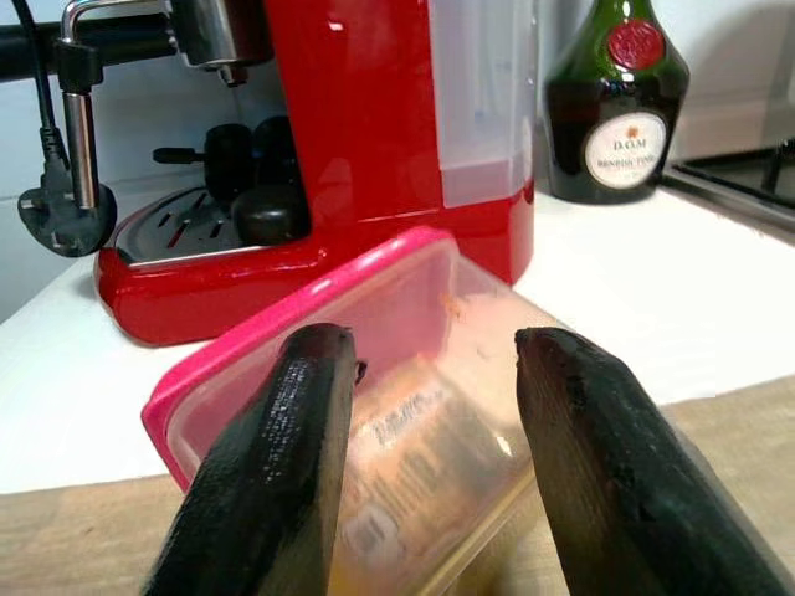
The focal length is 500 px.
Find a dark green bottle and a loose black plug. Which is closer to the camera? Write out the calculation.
Dark green bottle: pixel (616, 106), depth ~ 35.1 cm
Loose black plug: pixel (57, 219), depth ~ 27.7 cm
Depths: 27.7 < 35.1
Closer: loose black plug
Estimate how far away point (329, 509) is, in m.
0.07
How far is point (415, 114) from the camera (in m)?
0.23
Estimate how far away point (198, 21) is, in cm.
27.1
